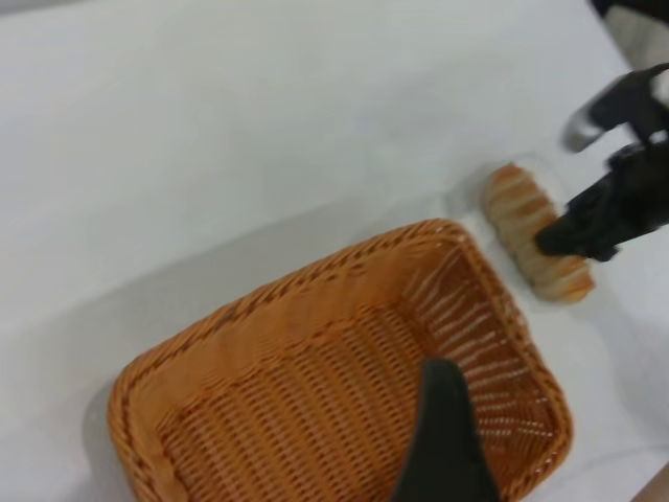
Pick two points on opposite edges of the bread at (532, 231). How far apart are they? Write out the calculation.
Actual span ≈ 14.6 cm
Edge pixels: (496, 170), (573, 301)
Span in pixels = √((573 − 496)² + (301 − 170)²) = 152 px
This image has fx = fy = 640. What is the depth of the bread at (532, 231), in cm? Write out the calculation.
Distance from the camera = focal length × actual span ÷ span in pixels = 640 × 14.6 ÷ 152 = 61.5 cm
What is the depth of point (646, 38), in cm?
86.6
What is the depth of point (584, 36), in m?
0.808
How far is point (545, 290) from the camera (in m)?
0.609
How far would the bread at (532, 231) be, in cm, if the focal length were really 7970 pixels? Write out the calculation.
Distance from the camera = focal length × actual span ÷ span in pixels = 7970 × 14.6 ÷ 152 = 765.5 cm
